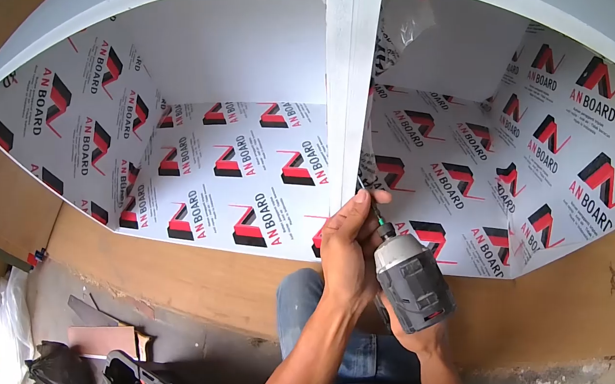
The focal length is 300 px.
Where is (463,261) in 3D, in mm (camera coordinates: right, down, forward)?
(426, 185, 729)

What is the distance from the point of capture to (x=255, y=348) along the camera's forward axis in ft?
2.589

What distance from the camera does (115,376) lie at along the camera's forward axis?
569mm

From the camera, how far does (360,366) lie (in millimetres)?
518

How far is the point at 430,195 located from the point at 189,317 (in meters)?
0.838

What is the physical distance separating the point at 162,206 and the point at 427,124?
36.26 inches

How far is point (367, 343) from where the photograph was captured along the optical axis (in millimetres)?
556

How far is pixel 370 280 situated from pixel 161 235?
757 millimetres

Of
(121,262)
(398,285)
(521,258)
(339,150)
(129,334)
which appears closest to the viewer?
(398,285)

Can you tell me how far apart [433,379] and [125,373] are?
29.54 inches

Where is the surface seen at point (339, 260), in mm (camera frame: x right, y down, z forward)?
(33, 70, 304)

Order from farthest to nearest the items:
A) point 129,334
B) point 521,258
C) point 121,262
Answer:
1. point 121,262
2. point 129,334
3. point 521,258

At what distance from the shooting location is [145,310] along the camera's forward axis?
873 millimetres

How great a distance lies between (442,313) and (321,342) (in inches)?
5.77

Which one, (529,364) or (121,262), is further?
(121,262)

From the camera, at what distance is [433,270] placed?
275 millimetres

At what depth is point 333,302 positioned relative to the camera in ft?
1.022

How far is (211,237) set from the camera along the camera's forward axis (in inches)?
32.93

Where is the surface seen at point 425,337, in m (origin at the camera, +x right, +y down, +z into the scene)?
(0.134, 0.169, 0.300)

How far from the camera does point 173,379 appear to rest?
28.81 inches

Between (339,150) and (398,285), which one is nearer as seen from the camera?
(398,285)

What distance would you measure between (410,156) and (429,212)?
198 millimetres
